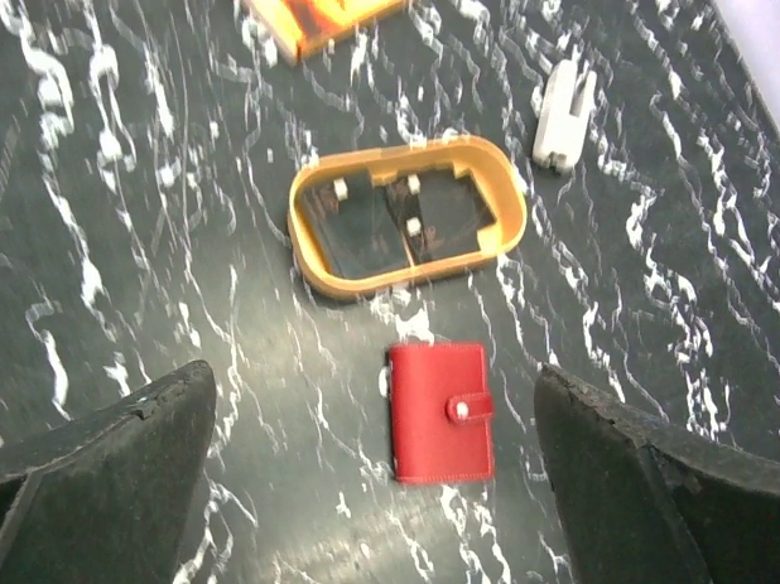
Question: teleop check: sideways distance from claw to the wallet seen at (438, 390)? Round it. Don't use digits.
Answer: Four centimetres to the right.

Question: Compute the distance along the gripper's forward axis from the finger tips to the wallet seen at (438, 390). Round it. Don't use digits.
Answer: Thirteen centimetres.

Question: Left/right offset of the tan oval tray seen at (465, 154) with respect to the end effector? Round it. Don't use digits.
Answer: Seven centimetres to the right.

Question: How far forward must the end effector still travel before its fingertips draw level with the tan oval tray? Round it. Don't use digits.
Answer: Thirty-two centimetres.

